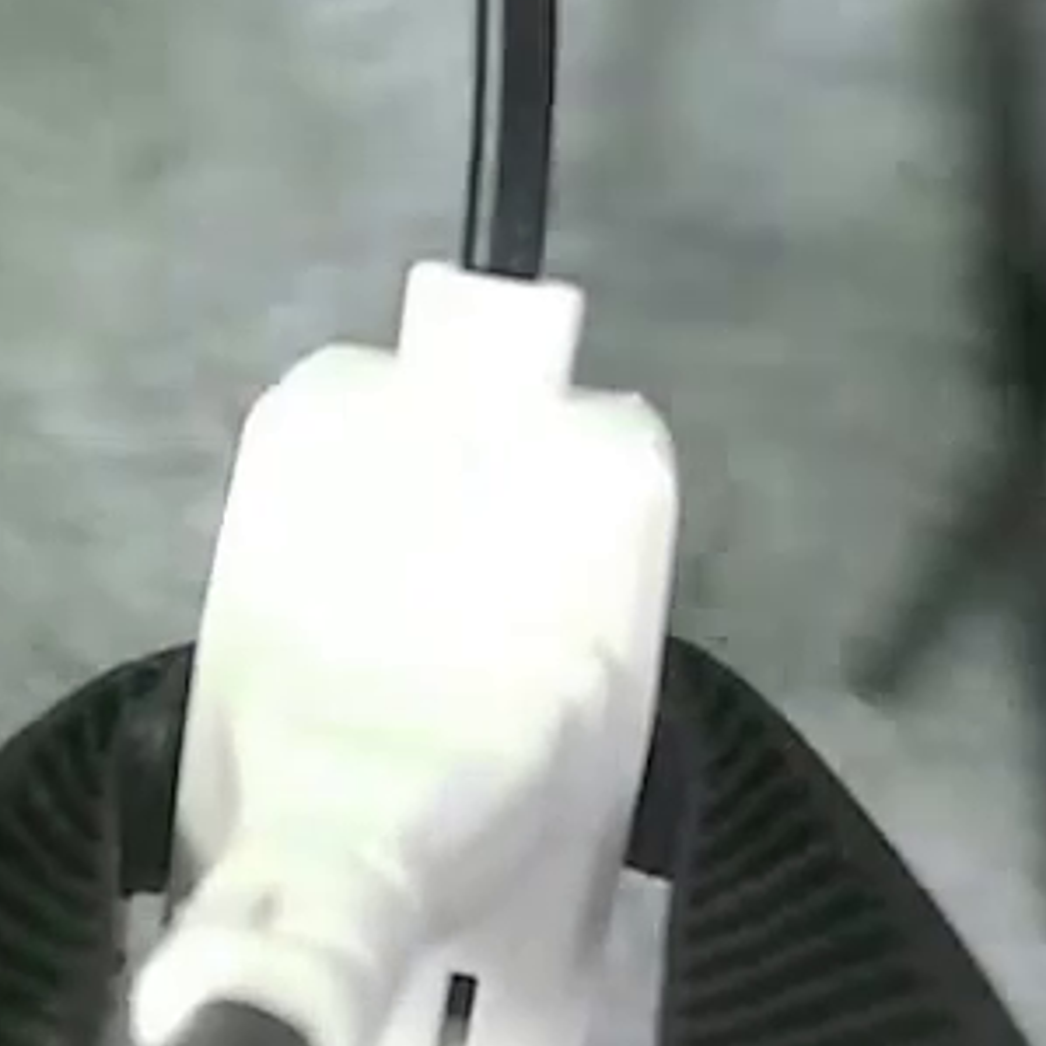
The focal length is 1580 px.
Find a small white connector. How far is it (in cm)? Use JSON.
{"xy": [442, 561], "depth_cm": 11.1}
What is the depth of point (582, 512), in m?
0.11
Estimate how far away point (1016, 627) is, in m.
0.15
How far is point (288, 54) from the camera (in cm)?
13.9
